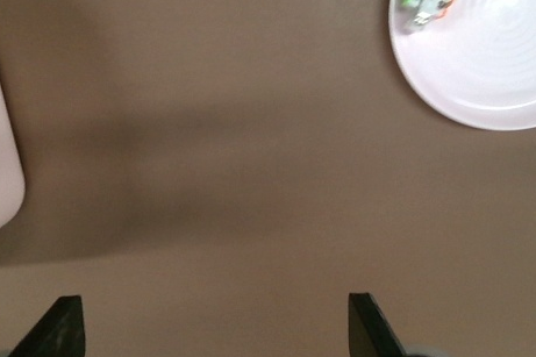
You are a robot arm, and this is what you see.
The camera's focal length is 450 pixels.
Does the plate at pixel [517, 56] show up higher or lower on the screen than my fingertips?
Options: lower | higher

higher

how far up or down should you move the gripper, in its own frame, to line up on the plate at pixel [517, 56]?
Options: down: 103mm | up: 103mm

up: 103mm

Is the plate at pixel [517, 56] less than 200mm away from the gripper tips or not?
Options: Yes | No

No

